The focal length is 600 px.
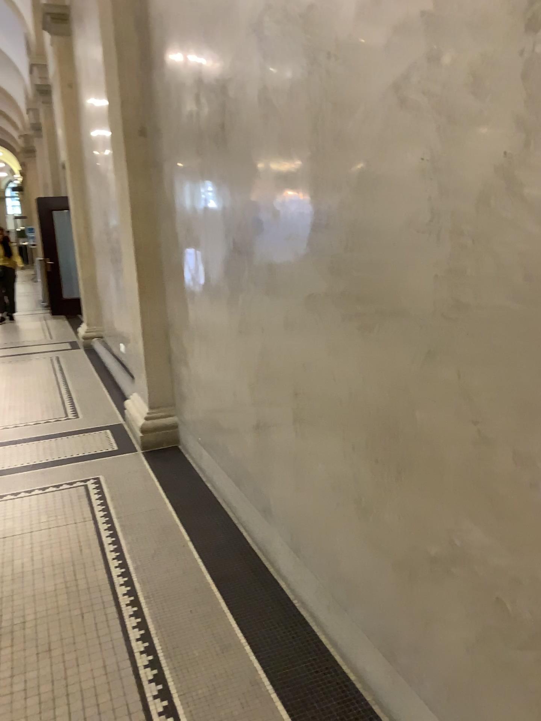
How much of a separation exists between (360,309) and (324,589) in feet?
3.64

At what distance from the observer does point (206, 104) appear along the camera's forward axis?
277cm

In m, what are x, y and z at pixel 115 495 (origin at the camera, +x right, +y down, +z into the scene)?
(-0.92, 0.81, 3.55)

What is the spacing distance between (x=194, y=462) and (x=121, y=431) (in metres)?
0.92

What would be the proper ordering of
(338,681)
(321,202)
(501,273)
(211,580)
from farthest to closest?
1. (211,580)
2. (338,681)
3. (321,202)
4. (501,273)

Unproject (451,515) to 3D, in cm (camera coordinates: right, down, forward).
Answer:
(43, 38, 145)

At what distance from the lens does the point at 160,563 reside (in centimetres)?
280

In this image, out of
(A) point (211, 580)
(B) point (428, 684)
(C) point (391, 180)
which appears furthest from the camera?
(A) point (211, 580)

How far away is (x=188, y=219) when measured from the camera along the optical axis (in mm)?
3262

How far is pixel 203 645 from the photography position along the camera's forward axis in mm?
2246

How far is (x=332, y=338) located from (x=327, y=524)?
0.68 m

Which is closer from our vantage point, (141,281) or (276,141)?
(276,141)

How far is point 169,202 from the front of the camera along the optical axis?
376cm

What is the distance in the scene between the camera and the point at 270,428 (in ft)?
8.23

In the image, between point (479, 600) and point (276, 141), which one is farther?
point (276, 141)

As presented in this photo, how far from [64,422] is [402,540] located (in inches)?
147

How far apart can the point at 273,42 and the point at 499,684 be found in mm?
2000

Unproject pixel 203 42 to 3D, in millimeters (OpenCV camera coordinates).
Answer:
(-310, -1428, 2711)

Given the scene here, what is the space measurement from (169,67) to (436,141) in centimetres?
245

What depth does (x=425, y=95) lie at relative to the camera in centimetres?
134

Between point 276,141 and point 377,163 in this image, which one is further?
point 276,141

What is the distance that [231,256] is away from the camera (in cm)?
273

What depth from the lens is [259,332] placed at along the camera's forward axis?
2.51 meters
